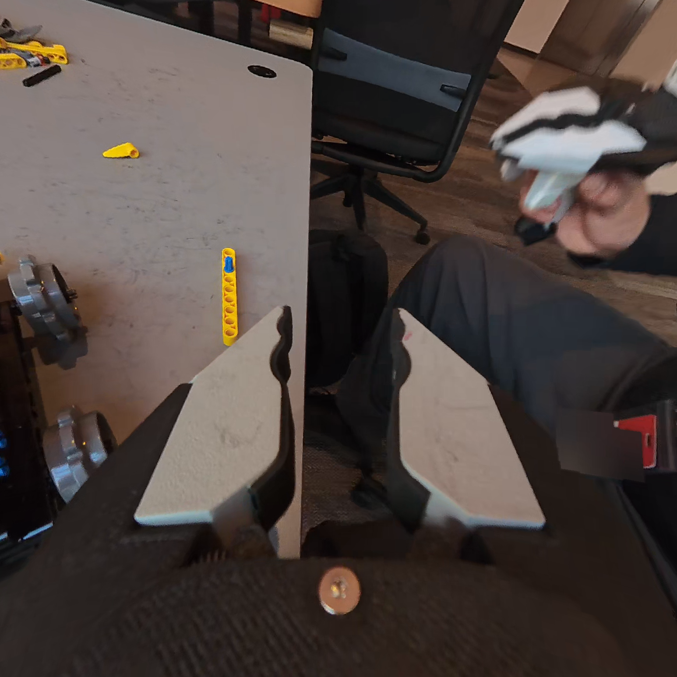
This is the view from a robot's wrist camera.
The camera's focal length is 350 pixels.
### I'm trying to figure out if the spot at pixel (384, 175) or the spot at pixel (525, 463) is closer to the camera. Which?
the spot at pixel (525, 463)

### Depth of the spot at pixel (89, 17) from the viewer in cm?
41.7 cm

### hey which is further back, the spot at pixel (252, 135) or the spot at pixel (480, 219)
the spot at pixel (480, 219)

### Guess how far the spot at pixel (118, 177) is from the lens. In cm, please.
25.6 cm

### At what distance from the camera does the spot at pixel (613, 34) appear in cm?
457.6 cm

### What's the length of the vector from the spot at pixel (525, 463) to the spot at pixel (118, 177) in cm?
30.4 cm

